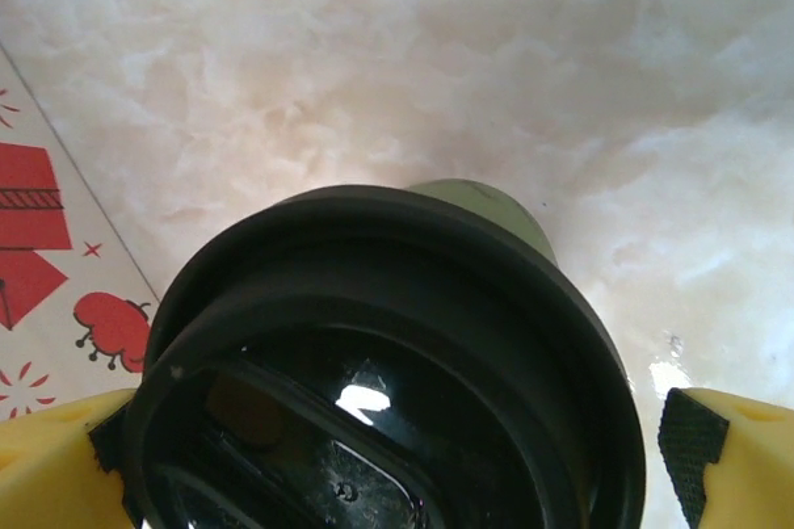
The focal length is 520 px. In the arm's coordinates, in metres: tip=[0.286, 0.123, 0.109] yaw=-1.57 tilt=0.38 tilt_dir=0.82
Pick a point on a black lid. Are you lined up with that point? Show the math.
Black lid: at (370, 359)
Going straight down, the gripper lands at: (413, 414)
Offset right in the picture: about -0.002 m
Offset up in the picture: about 0.017 m
Picture right, in the arm's axes = (cos(yaw), sin(yaw)) = (cos(-1.57), sin(-1.57)) = (0.001, -1.000)
Picture up, in the arm's axes = (-sin(yaw), cos(yaw)) = (1.000, 0.001)
Move = offset right * picture right + offset up * picture up = -0.002 * (0.001, -1.000) + 0.017 * (1.000, 0.001) = (0.017, 0.002) m
New position = tip + move = (0.286, 0.123) + (0.017, 0.002) = (0.303, 0.125) m
Length of the move = sqrt(0.017^2 + 0.002^2) = 0.017 m
Lined up (within 0.02 m)? 0.017 < 0.02, so yes
